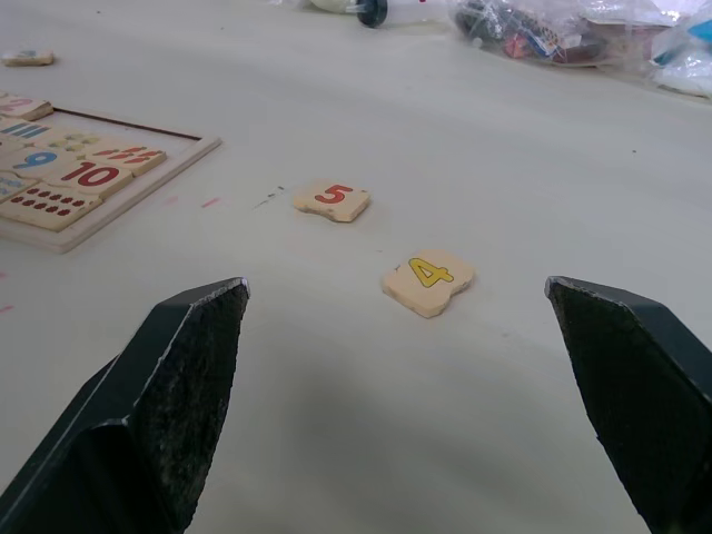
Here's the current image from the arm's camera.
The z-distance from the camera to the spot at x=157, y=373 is 6.1 centimeters.
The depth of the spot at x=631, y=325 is 7.2 centimeters.
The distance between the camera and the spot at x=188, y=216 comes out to 21.7 centimeters.
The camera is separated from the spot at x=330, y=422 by 13.1 centimeters.
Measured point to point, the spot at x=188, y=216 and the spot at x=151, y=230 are 1.9 centimeters apart.
